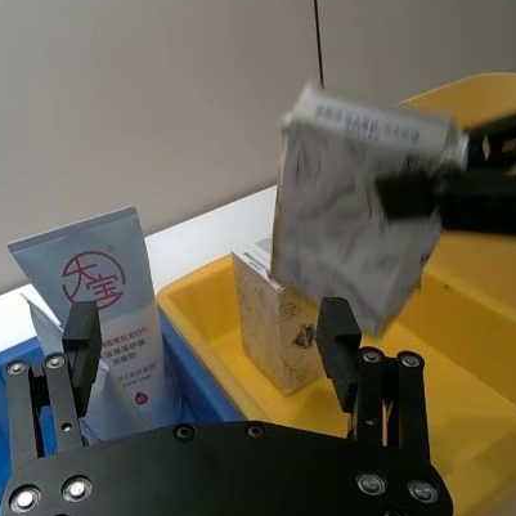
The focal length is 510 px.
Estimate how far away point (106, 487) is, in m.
0.11
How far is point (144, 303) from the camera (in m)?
0.28
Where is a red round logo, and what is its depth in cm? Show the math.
Position in the image: (92, 273)
Endpoints: (63, 279), (125, 279)
Apparent size = 125 - 63 = 62 px
Actual size ~ 3.2 cm
Depth = focal length * actual size / apparent size = 510 * 3.2 / 62 = 26.3 cm
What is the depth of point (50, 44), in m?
0.47
